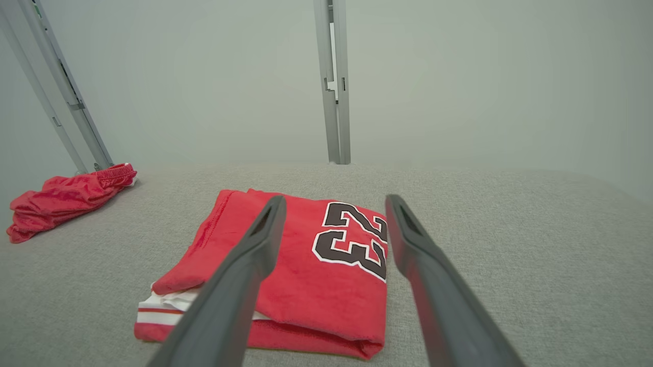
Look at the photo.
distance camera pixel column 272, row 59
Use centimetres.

Approx. 74 cm.

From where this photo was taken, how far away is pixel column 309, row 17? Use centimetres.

Approx. 67 cm.

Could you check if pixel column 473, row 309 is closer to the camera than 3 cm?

No.

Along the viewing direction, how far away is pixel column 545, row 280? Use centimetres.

Approx. 23 cm.

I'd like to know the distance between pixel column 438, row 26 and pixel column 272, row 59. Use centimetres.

Approx. 46 cm.

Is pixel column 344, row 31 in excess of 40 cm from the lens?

Yes.

